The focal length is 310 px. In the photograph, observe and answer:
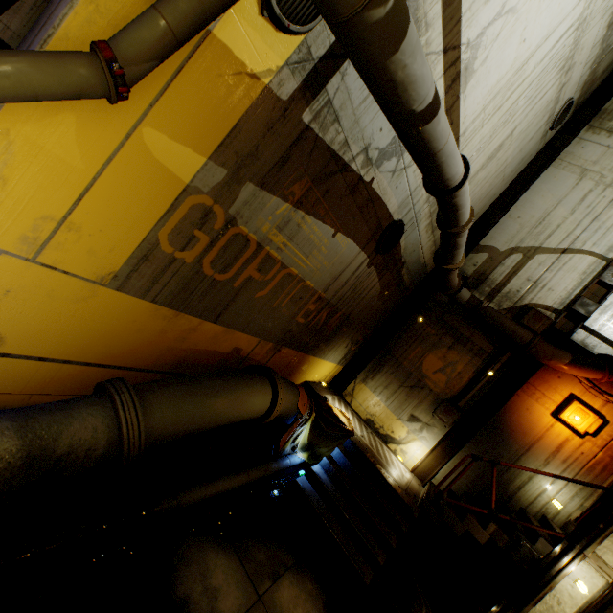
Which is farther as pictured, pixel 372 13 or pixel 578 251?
pixel 578 251

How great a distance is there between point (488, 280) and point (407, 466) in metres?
6.02

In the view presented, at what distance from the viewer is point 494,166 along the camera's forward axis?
7.98 metres

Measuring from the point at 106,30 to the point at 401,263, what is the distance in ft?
23.3

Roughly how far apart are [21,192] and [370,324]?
323 inches

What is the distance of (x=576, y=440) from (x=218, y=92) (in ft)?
33.4

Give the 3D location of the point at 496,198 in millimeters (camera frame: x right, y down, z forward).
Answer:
(5975, -3387, 9633)

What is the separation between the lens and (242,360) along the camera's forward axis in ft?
19.4

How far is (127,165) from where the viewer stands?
2699 mm

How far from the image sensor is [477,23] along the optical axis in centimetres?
439

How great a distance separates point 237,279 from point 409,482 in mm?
6954

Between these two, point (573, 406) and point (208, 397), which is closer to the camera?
point (208, 397)

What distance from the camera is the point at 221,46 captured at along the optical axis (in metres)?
2.61

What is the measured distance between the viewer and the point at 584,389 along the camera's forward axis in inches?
302

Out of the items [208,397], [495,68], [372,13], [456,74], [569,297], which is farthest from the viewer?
[569,297]

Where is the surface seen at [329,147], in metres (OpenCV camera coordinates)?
(0.30, -2.10, 4.03)

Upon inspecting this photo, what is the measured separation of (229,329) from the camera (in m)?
5.04

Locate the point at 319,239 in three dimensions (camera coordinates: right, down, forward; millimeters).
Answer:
(216, -1113, 5125)

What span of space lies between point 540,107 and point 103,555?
38.2 ft

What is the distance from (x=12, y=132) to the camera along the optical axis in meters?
2.14

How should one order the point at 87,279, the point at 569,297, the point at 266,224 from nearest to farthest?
the point at 87,279
the point at 266,224
the point at 569,297

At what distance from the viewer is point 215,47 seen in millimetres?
2584

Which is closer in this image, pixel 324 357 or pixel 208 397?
pixel 208 397
